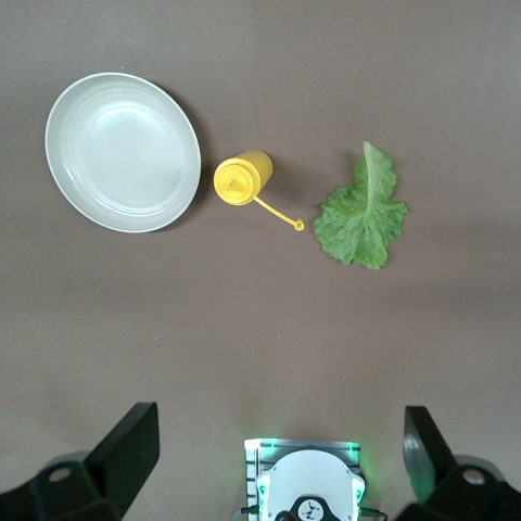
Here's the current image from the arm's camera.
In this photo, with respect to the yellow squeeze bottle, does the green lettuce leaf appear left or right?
right
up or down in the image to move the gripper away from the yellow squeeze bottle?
down
